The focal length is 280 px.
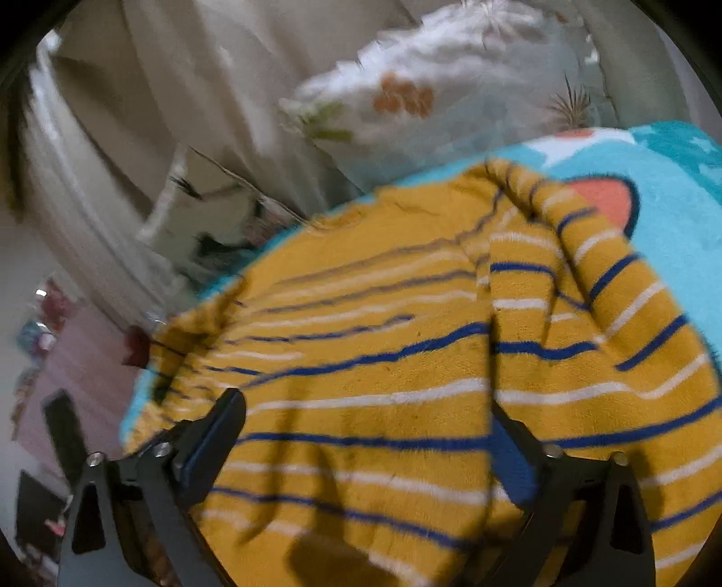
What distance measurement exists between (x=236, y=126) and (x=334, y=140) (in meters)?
0.22

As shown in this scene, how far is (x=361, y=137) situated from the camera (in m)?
0.33

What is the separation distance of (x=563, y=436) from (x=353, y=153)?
15.78 inches

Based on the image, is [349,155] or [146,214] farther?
[146,214]

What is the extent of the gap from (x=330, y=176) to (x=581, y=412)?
1.551 ft

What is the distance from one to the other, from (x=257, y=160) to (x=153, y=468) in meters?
0.53

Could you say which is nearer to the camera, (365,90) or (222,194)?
(365,90)

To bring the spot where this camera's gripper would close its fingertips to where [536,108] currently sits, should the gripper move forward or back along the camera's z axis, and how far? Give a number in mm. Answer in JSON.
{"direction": "forward", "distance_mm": 88}

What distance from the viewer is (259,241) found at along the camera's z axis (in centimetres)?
52.8

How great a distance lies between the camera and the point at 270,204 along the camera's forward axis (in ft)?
1.65

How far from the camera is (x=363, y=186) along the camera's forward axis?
0.40m

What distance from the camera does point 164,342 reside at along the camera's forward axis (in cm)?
33.8

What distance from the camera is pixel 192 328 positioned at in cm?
34.4

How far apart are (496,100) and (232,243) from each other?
0.52 m

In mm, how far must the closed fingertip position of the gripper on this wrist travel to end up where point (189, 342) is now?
326

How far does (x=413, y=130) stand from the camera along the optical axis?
0.30 m

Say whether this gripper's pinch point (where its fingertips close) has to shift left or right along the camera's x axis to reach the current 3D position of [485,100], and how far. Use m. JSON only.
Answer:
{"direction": "right", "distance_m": 0.157}

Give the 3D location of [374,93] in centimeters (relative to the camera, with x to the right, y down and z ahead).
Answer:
(2.5, -27.6, 27.4)

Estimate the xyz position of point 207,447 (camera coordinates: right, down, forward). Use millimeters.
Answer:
(-47, 44, 71)

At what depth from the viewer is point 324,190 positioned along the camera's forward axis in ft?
1.53

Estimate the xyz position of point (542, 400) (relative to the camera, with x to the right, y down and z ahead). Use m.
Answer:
(0.076, 0.037, 0.089)

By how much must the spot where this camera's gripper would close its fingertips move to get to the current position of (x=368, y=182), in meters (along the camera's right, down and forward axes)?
(0.019, -0.231, 0.260)

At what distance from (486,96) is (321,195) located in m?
0.34

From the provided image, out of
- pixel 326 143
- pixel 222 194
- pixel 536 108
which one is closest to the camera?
pixel 536 108

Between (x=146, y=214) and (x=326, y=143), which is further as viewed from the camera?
(x=146, y=214)

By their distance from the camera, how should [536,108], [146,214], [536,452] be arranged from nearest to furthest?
[536,452] < [536,108] < [146,214]

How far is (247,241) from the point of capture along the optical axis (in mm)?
520
